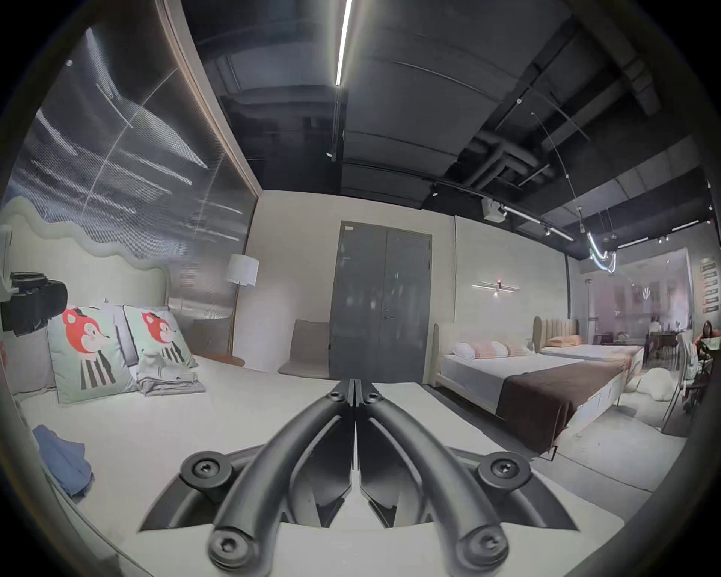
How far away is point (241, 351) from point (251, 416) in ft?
7.593

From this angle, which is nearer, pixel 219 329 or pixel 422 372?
pixel 219 329

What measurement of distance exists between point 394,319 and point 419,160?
2121mm

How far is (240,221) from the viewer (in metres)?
2.537

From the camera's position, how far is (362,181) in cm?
276.7

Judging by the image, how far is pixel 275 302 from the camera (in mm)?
2770

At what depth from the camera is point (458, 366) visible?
230.2 cm

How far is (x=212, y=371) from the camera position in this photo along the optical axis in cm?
98.9

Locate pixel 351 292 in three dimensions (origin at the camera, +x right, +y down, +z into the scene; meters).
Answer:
(-0.127, 0.038, 2.958)

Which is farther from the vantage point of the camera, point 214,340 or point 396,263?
point 396,263

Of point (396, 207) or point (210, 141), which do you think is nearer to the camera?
point (210, 141)

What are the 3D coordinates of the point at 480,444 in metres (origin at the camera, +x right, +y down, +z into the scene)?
(0.430, 0.553, 0.553)

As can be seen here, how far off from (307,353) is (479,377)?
1764mm

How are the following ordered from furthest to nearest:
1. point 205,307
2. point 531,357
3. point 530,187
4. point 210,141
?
point 530,187 → point 531,357 → point 205,307 → point 210,141

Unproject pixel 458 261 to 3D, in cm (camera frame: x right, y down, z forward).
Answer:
(158.4, -46.0, 321.2)

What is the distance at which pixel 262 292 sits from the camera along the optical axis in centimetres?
276.3

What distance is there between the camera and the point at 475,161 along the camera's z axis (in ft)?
9.407

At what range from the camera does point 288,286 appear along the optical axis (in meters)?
2.832

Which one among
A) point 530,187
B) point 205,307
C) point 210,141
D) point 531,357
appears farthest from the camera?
point 530,187

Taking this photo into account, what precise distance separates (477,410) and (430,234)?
257.2cm

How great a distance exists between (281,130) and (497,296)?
15.172 feet

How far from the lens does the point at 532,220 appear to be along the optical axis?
2.638 m

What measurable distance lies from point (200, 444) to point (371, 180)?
3104 millimetres
